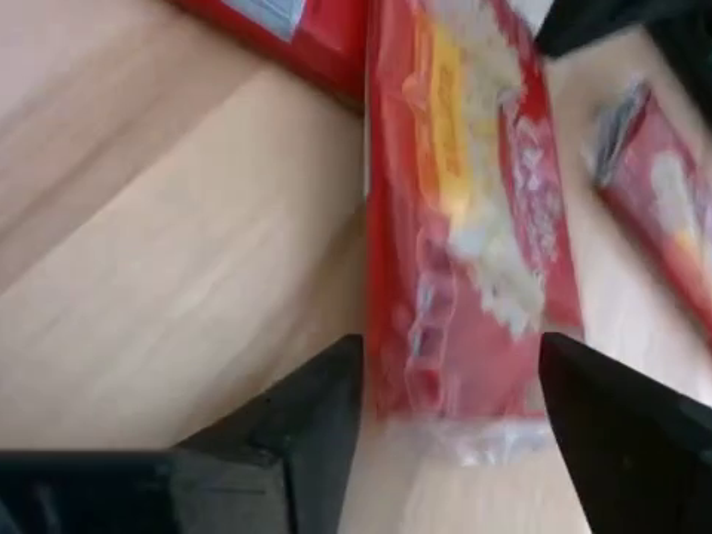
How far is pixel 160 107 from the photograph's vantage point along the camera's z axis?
0.102 meters

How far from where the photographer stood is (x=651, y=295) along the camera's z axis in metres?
0.202

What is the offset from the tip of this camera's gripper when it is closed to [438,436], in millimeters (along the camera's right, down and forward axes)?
(-2, 20, 2)

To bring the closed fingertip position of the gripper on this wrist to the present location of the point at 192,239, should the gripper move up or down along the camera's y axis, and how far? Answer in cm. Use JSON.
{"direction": "up", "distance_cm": 2.5}

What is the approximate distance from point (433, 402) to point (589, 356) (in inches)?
1.25

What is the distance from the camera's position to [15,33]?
0.091 metres

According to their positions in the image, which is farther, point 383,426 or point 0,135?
point 383,426

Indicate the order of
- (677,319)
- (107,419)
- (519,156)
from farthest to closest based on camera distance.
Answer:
(677,319) > (519,156) > (107,419)

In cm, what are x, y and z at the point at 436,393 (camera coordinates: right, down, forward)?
(1.7, 2.6, 9.7)

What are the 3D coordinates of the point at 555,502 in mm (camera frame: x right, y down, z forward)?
(59, 69, 134)

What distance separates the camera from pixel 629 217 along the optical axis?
8.04 inches

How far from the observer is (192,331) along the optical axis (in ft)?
0.306

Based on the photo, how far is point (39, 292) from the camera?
0.082 metres

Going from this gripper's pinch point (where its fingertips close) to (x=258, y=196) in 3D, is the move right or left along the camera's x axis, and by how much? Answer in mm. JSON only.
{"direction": "left", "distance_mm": 43}

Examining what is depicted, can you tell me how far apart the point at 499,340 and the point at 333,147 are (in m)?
0.063

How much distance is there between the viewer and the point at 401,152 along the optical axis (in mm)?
108

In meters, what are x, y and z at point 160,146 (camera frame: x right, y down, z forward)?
(-0.038, -0.024, 0.099)

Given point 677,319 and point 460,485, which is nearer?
point 460,485

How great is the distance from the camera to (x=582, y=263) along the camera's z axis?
0.579ft

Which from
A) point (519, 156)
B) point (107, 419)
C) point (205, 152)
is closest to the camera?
point (107, 419)

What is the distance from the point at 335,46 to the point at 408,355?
0.078 meters

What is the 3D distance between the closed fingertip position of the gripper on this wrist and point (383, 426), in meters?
0.023

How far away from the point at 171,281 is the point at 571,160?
166mm

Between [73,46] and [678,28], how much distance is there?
1.206ft

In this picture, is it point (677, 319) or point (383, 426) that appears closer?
point (383, 426)

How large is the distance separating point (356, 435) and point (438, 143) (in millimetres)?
70

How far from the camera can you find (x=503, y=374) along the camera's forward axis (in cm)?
10.8
